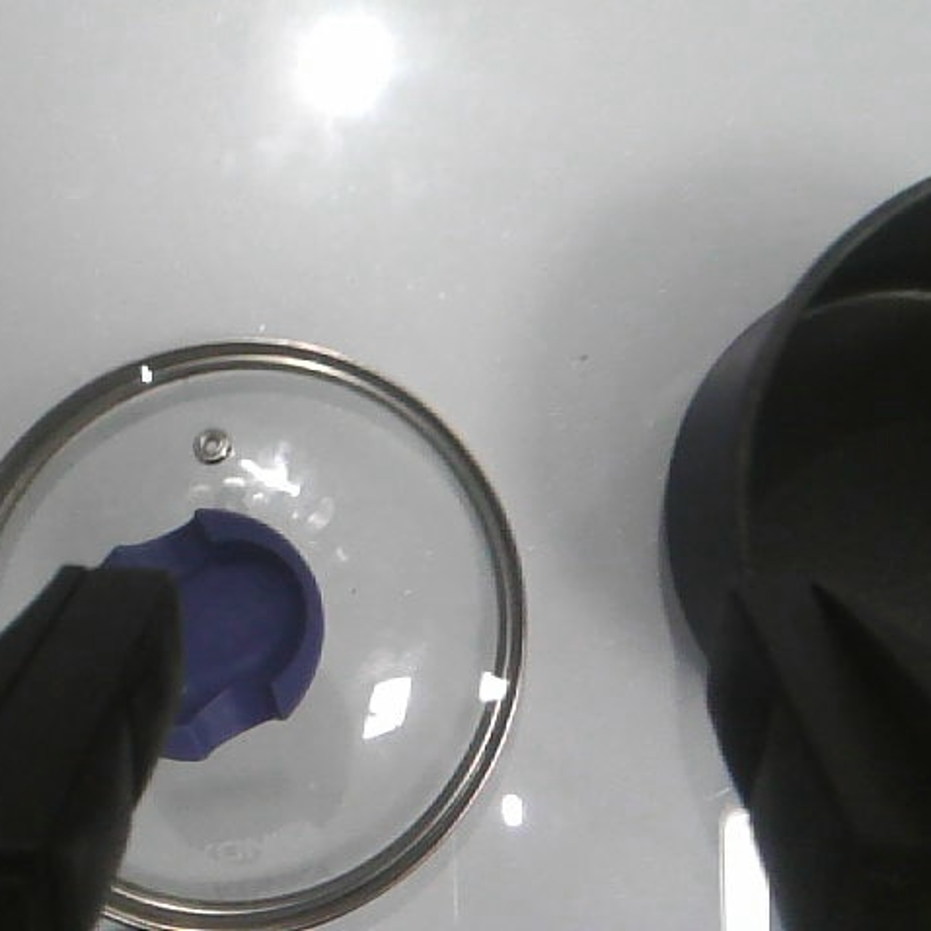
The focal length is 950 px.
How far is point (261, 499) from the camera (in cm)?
30.1
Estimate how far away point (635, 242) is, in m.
0.316
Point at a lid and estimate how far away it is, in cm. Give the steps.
Position in the image: (302, 815)
Edge pixels: (82, 390), (414, 862)
Span in the image = √((414 - 82)² + (862 - 390)²) = 577 px
Physical span ≈ 17.5 cm
Depth = focal length × physical span / span in the image = 950 × 17.5 / 577 = 28.8 cm
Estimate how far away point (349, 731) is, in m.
0.290
